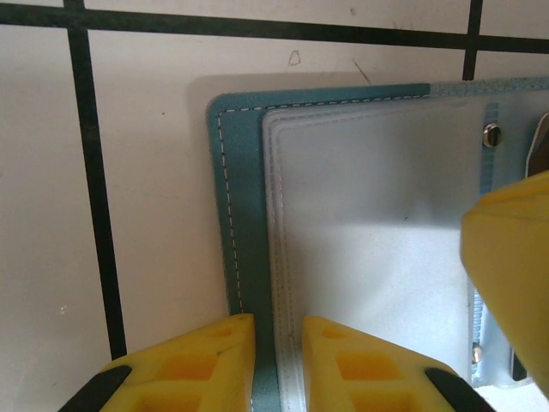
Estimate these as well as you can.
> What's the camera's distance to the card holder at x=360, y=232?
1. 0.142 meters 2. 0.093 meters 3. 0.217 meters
2. 0.093 meters
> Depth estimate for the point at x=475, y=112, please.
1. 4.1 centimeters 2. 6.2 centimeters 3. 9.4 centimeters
3. 9.4 centimeters
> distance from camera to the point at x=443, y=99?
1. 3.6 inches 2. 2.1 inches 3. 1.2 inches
1. 3.6 inches
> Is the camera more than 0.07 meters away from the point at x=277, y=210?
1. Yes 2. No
1. Yes
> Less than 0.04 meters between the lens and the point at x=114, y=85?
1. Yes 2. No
2. No
